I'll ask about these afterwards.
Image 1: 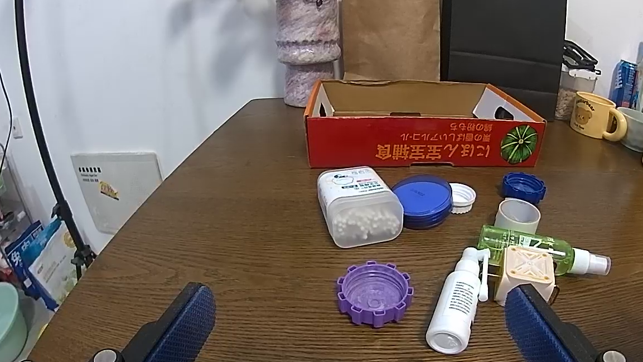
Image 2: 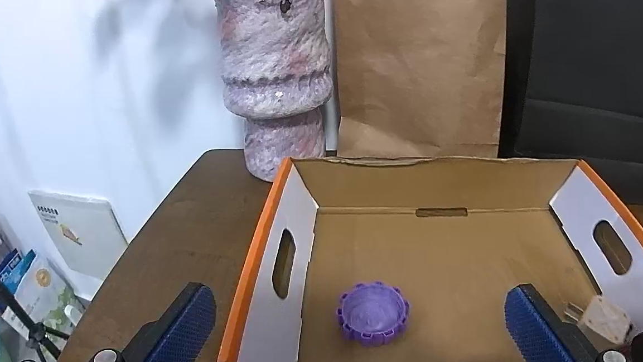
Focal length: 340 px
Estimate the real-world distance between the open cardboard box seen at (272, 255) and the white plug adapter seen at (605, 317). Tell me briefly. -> ~26.2 centimeters
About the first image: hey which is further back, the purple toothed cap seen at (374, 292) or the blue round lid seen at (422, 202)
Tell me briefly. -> The blue round lid, it's more distant.
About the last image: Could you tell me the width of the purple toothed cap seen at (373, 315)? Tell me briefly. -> Best guess: 5.3 centimeters.
